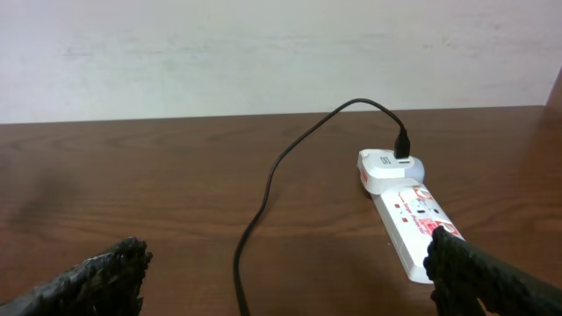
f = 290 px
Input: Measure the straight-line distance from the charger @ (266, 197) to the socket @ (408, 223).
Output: About 6.7 inches.
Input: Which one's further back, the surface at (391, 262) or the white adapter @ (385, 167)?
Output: The white adapter @ (385, 167) is the farther one.
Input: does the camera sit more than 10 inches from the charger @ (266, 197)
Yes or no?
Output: yes
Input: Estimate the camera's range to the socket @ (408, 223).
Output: Roughly 11.6 inches.
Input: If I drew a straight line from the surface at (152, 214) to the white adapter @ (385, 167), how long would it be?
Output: About 11.5 inches apart.
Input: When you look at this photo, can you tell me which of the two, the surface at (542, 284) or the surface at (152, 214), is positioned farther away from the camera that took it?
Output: The surface at (152, 214) is further away.
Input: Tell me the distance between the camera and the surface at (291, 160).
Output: Around 17.9 inches.
